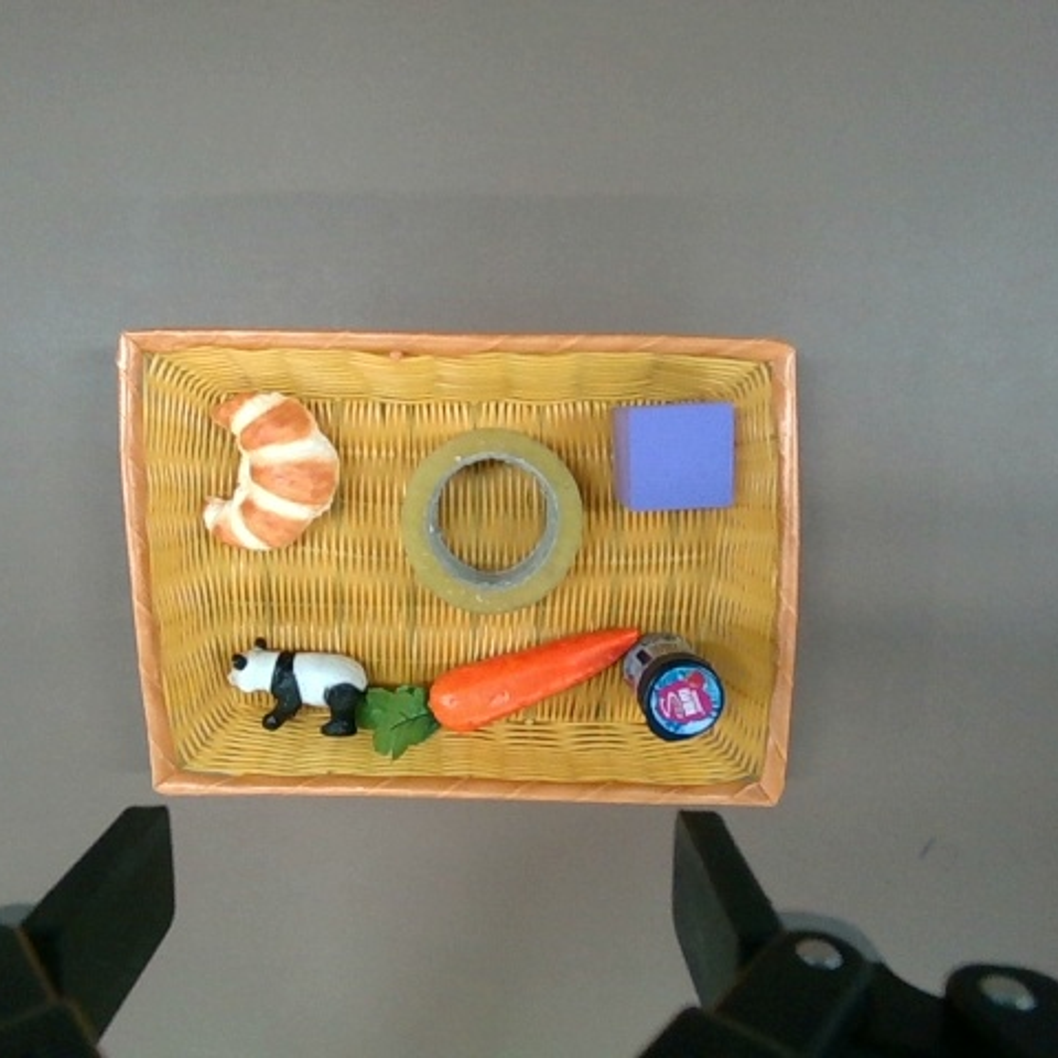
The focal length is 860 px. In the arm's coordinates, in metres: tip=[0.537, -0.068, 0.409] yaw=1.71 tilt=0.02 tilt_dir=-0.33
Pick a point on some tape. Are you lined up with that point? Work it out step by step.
Tape: pixel (472, 589)
Going straight down, the gripper lands at: (466, 576)
Gap right in the image ≈ 0.004 m
Gap up in the image ≈ -0.007 m
Image right, in the arm's axes = (cos(yaw), sin(yaw)) = (cos(1.71), sin(1.71)) = (-0.139, 0.990)
Image up, in the arm's axes = (-sin(yaw), cos(yaw)) = (-0.990, -0.139)
Move = gap right × image right + gap up × image up = 0.004 × (-0.139, 0.990) + (-0.007) × (-0.990, -0.139) = (0.006, 0.005) m
Target = tip + move = (0.537, -0.068) + (0.006, 0.005) = (0.543, -0.063) m
Length of the move = √(0.006² + 0.005²) = 0.008 m
Lined up (within 0.02 m)? 0.008 < 0.02, so yes
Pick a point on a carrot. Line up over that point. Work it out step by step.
Carrot: pixel (472, 695)
Going straight down, the gripper lands at: (466, 576)
Gap right in the image ≈ 0.003 m
Gap up in the image ≈ -0.078 m
Image right, in the arm's axes = (cos(yaw), sin(yaw)) = (cos(1.71), sin(1.71)) = (-0.139, 0.990)
Image up, in the arm's axes = (-sin(yaw), cos(yaw)) = (-0.990, -0.139)
Move = gap right × image right + gap up × image up = 0.003 × (-0.139, 0.990) + (-0.078) × (-0.990, -0.139) = (0.077, 0.014) m
Target = tip + move = (0.537, -0.068) + (0.077, 0.014) = (0.614, -0.054) m
Length of the move = √(0.077² + 0.014²) = 0.078 m
Already lined up (within 0.02 m)? 0.078 ≥ 0.02, so no
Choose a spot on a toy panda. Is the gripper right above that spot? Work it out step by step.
Toy panda: pixel (300, 677)
Going straight down, the gripper lands at: (466, 576)
Gap right in the image ≈ -0.108 m
Gap up in the image ≈ -0.066 m
Image right, in the arm's axes = (cos(yaw), sin(yaw)) = (cos(1.71), sin(1.71)) = (-0.139, 0.990)
Image up, in the arm's axes = (-sin(yaw), cos(yaw)) = (-0.990, -0.139)
Move = gap right × image right + gap up × image up = -0.108 × (-0.139, 0.990) + (-0.066) × (-0.990, -0.139) = (0.080, -0.098) m
Target = tip + move = (0.537, -0.068) + (0.080, -0.098) = (0.617, -0.166) m
Length of the move = √(0.080² + (-0.098)²) = 0.127 m
Lined up (within 0.02 m)? 0.127 ≥ 0.02, so no
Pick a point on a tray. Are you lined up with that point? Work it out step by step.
Tray: pixel (702, 574)
Going straight down, the gripper lands at: (466, 576)
Gap right in the image ≈ 0.156 m
Gap up in the image ≈ -0.007 m
Image right, in the arm's axes = (cos(yaw), sin(yaw)) = (cos(1.71), sin(1.71)) = (-0.139, 0.990)
Image up, in the arm's axes = (-sin(yaw), cos(yaw)) = (-0.990, -0.139)
Move = gap right × image right + gap up × image up = 0.156 × (-0.139, 0.990) + (-0.007) × (-0.990, -0.139) = (-0.015, 0.155) m
Target = tip + move = (0.537, -0.068) + (-0.015, 0.155) = (0.522, 0.087) m
Length of the move = √((-0.015)² + 0.155²) = 0.156 m
Lined up (within 0.02 m)? 0.156 ≥ 0.02, so no
